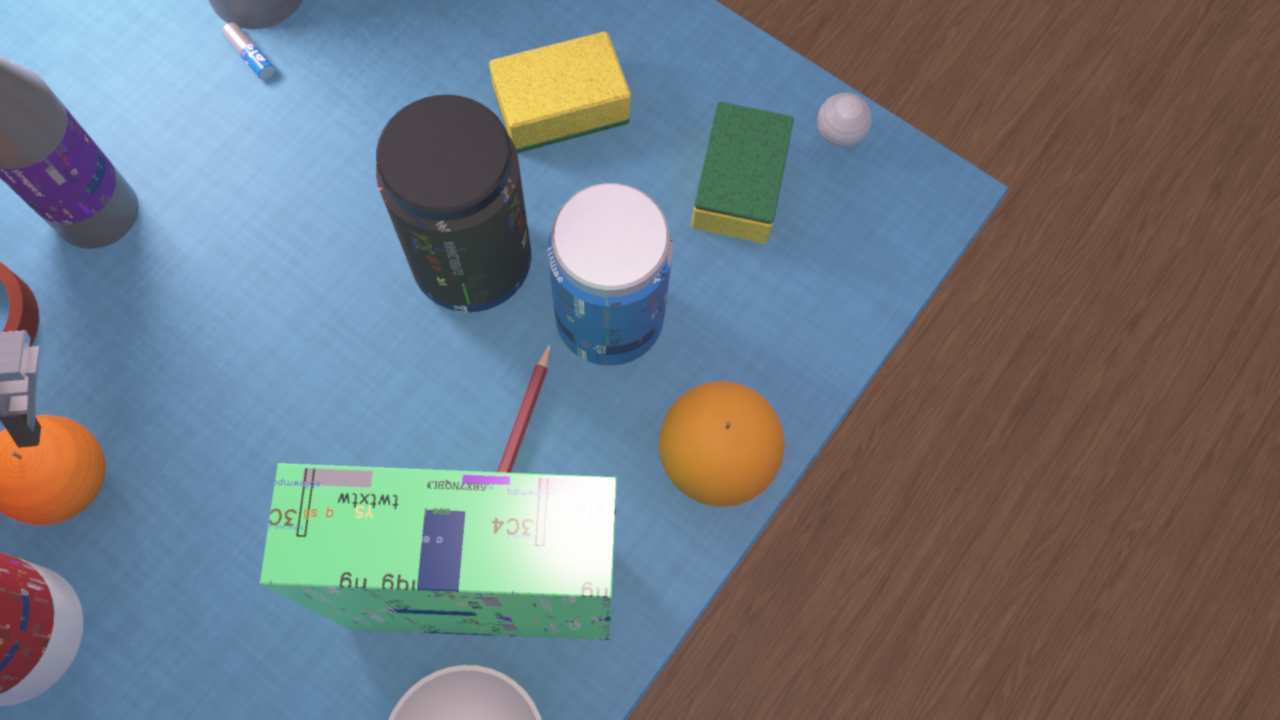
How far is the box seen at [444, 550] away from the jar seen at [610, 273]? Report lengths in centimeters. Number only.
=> 20
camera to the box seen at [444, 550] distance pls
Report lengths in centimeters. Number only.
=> 54
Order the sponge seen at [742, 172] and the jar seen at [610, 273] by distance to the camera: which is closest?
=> jar
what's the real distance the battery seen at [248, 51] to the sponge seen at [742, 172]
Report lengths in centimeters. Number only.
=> 38
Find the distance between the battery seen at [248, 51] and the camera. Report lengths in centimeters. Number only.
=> 84
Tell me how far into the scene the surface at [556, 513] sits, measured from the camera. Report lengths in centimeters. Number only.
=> 54
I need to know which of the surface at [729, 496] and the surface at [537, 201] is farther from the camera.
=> surface at [537, 201]
